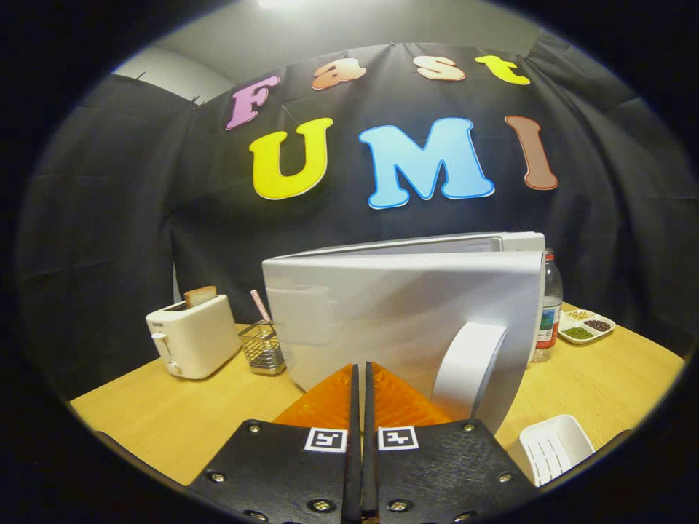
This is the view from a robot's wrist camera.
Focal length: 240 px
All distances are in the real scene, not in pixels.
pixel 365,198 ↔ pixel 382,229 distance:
11.2 cm
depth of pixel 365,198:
64.4 cm
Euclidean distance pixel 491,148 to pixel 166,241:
123.2 cm
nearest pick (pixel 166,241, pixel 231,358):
pixel 231,358
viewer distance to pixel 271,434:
5.9 cm
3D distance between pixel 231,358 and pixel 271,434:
50.1 cm
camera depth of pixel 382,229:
64.0 cm
